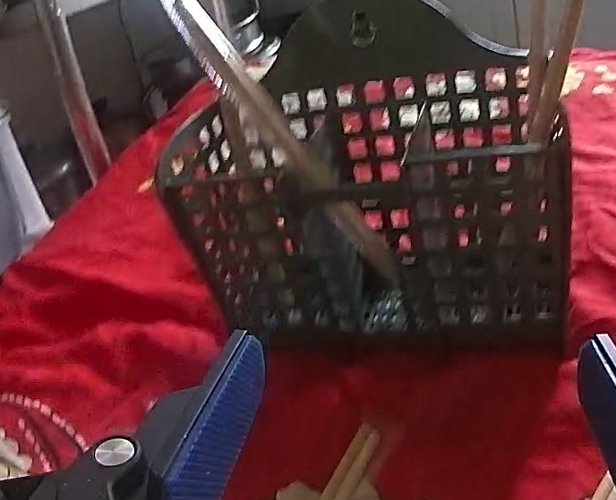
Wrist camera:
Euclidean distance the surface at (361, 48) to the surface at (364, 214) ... 8.3 centimetres
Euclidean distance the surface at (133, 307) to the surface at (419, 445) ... 21.0 centimetres
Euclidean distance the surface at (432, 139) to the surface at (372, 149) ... 3.5 centimetres
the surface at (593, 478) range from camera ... 17.8 centimetres
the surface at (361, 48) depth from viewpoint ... 25.0 centimetres
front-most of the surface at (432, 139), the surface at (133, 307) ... the surface at (432, 139)
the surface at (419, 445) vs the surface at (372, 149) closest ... the surface at (419, 445)
